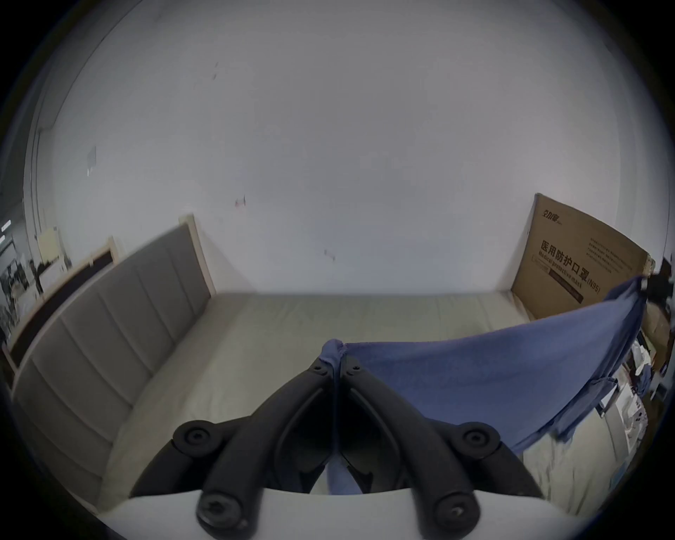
Can you tell how far the spot at pixel (170, 184) is from the camera?

62.8 centimetres

Looking at this photo, what's the depth of the spot at pixel (233, 187)?

64.8 centimetres

Next, the distance between the spot at pixel (264, 164) and the spot at pixel (175, 262).

49.9 centimetres

Which one is deeper in the image, the spot at pixel (289, 241) or the spot at pixel (361, 147)?

The spot at pixel (289, 241)

